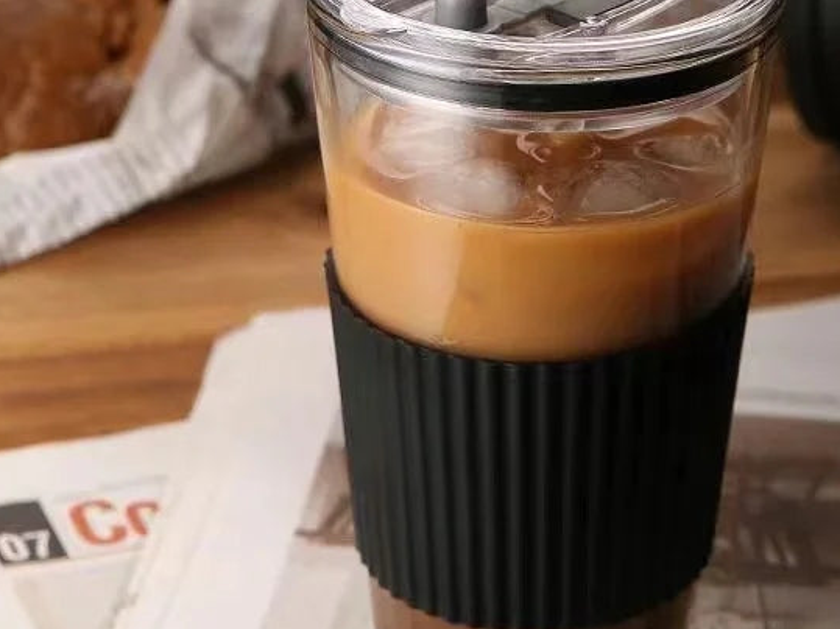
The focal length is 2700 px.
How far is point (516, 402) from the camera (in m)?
0.53
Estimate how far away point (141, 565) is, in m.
0.63
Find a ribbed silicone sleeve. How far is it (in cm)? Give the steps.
Location: (538, 472)
Opposite edges: (351, 478), (722, 463)
Size in pixels = sqrt((722 - 351)**2 + (478 - 463)**2) = 371 px
Actual size ~ 7.5 cm
Distance from the camera = focal length * actual size / size in pixels = 2700 * 7.5 / 371 = 54.6 cm
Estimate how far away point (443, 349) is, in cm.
53.0
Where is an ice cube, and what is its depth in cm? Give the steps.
Location: (472, 190)
Opposite edges: (413, 187), (524, 192)
Size in pixels = sqrt((524 - 413)**2 + (192 - 187)**2) = 111 px
Actual size ~ 2.1 cm
Distance from the camera = focal length * actual size / size in pixels = 2700 * 2.1 / 111 = 51.1 cm
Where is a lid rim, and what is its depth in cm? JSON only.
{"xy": [533, 50], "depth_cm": 49.2}
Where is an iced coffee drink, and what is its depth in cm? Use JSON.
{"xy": [541, 288], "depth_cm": 51.6}
